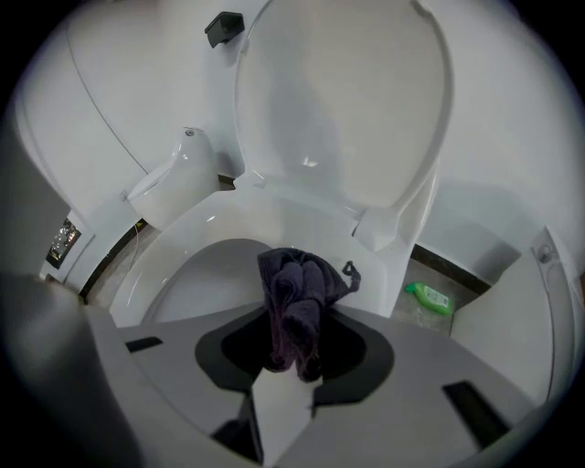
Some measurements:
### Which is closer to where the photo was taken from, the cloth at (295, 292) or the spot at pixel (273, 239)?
cloth at (295, 292)

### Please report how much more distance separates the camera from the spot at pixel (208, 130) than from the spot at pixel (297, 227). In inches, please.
26.3

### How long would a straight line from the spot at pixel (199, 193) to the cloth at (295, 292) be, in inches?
39.1

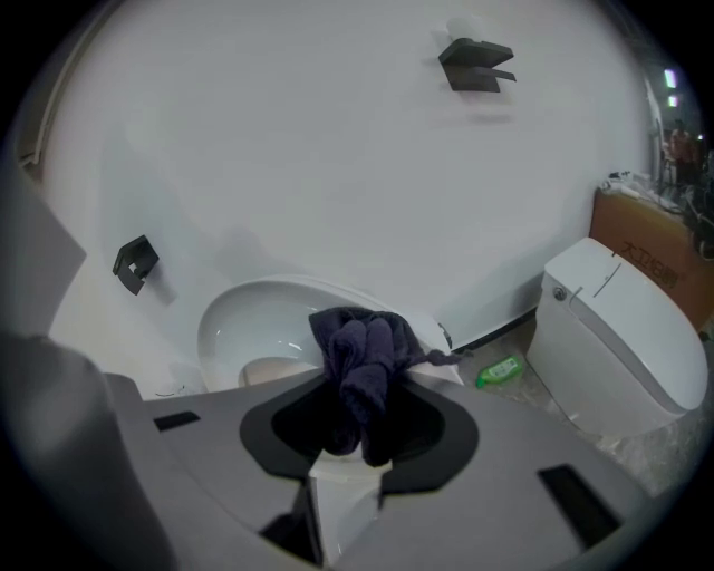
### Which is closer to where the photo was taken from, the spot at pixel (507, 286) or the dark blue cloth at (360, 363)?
dark blue cloth at (360, 363)

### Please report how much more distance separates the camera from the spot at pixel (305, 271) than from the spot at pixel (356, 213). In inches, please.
2.5

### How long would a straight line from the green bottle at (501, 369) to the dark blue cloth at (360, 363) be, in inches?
34.7

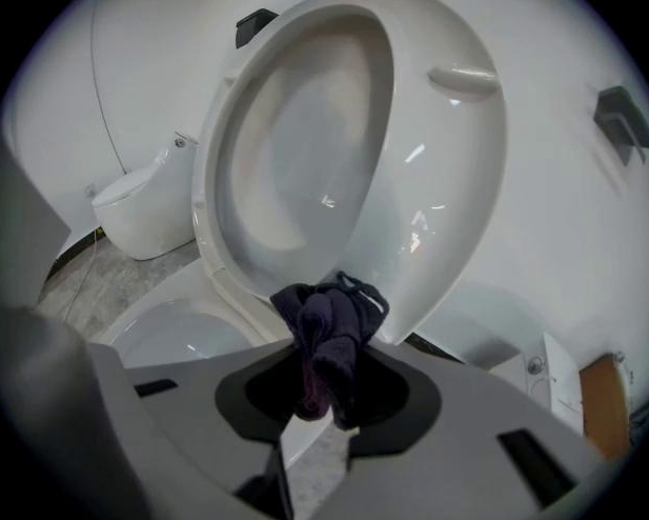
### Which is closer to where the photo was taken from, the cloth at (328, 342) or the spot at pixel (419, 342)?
cloth at (328, 342)

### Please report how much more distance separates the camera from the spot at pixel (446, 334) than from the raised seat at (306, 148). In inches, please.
13.4

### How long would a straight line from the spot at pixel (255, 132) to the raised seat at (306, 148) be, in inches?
3.5

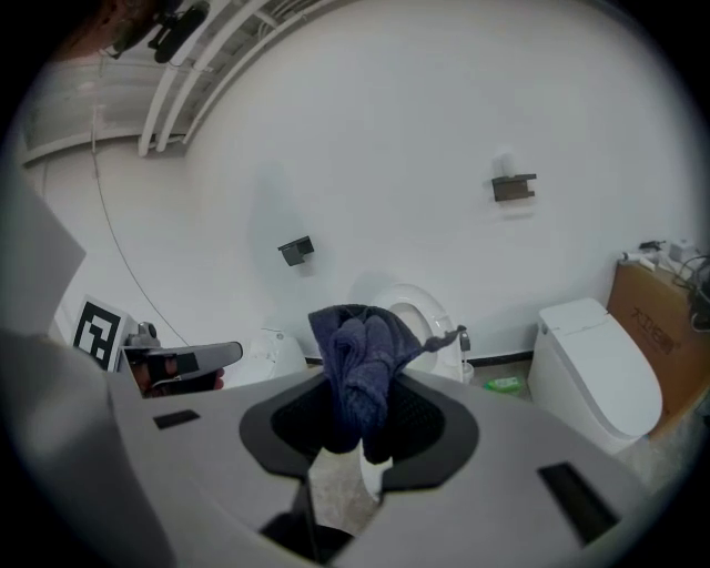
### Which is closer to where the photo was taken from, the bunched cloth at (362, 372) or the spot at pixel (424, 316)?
bunched cloth at (362, 372)

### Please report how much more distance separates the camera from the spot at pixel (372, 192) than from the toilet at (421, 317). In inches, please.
5.9

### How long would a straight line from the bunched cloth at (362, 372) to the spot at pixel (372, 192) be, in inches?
32.2

